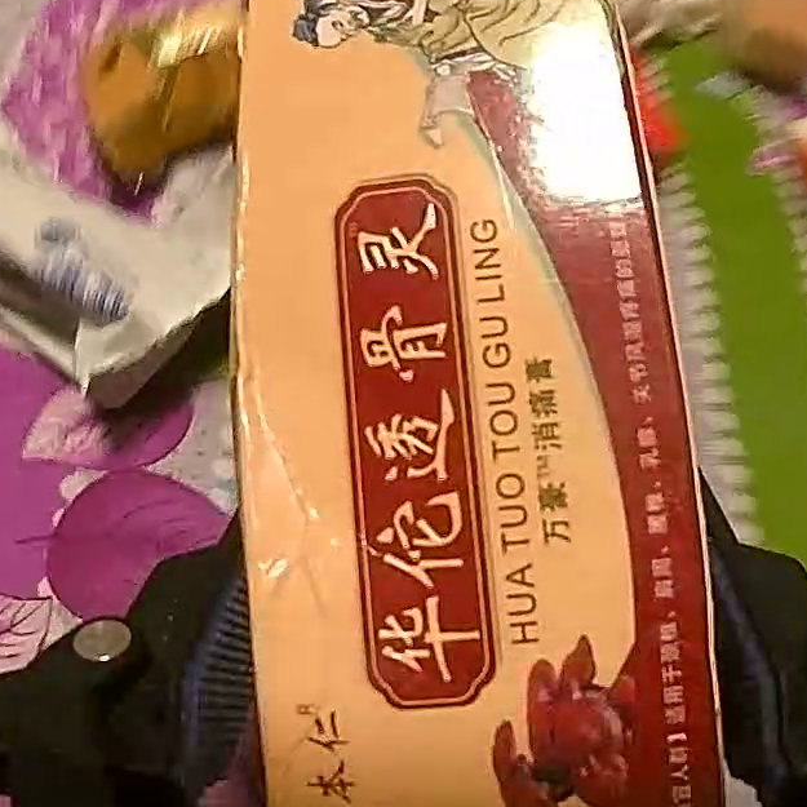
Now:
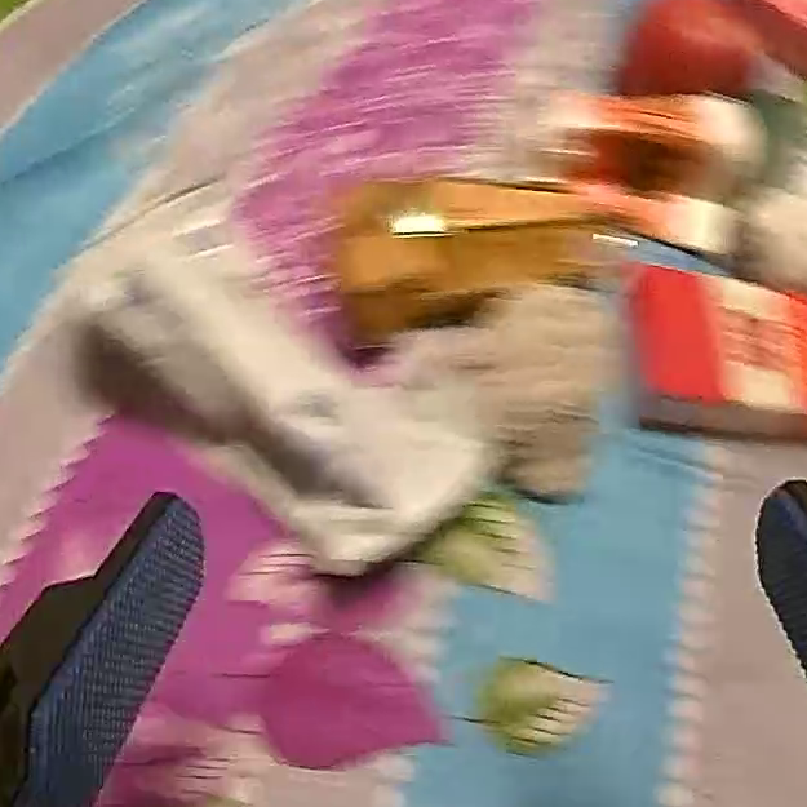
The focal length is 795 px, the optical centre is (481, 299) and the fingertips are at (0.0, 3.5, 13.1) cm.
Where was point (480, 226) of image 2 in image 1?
[231, 39]
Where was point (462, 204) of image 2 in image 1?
[201, 22]
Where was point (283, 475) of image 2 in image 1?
[48, 322]
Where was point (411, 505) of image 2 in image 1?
[168, 318]
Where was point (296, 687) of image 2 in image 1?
[90, 537]
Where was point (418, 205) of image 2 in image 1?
[168, 35]
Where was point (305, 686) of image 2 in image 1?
[99, 534]
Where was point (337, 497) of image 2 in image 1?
[86, 322]
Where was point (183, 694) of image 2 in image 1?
out of view
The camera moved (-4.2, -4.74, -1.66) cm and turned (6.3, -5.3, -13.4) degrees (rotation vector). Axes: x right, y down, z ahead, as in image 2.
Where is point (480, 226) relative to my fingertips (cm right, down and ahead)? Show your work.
In image 1: (231, 39)
Lens distortion: too large to triangulate
Estimated depth ≈ 26.6 cm
Right of the camera = (x - centre x) × depth / focal length = (480 - 481) × 26.6 / 795 = 0.0 cm
Down from the camera = (y - centre y) × depth / focal length = (226 - 299) × 26.6 / 795 = -2.4 cm
From the fingertips = (right, down, depth) - fingertips = (0.0, -2.4, 26.6) - (0.0, 3.5, 13.1) = (0.0, -5.9, 13.5) cm
Would the fingertips close on that exact spot? no
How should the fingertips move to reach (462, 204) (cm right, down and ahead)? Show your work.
In image 1: (201, 22)
Lens distortion: too large to triangulate
Estimated depth ≈ 27.1 cm
Right of the camera = (x - centre x) × depth / focal length = (462 - 481) × 27.1 / 795 = -0.6 cm
Down from the camera = (y - centre y) × depth / focal length = (204 - 299) × 27.1 / 795 = -3.2 cm
From the fingertips = (right, down, depth) - fingertips = (-0.6, -3.2, 27.1) - (0.0, 3.5, 13.1) = (-0.6, -6.7, 14.0) cm
Would the fingertips close on that exact spot? no
